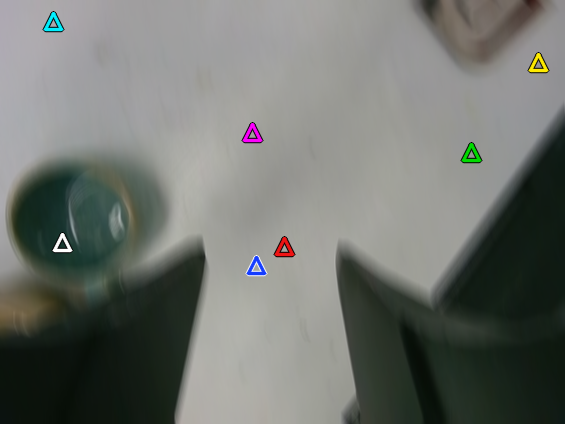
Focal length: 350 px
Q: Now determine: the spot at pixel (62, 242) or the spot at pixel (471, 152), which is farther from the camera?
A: The spot at pixel (471, 152)
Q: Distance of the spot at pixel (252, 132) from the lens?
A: About 14.0 in
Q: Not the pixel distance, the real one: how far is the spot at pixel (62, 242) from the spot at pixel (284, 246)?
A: About 8.4 in
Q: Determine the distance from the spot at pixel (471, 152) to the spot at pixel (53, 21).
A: About 17.6 in
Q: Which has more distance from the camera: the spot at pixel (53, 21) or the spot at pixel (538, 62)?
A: The spot at pixel (538, 62)
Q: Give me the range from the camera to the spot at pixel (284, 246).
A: About 14.7 in
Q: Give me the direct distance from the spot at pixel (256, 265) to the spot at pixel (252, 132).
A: About 5.4 in
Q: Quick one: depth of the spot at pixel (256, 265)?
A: About 14.6 in
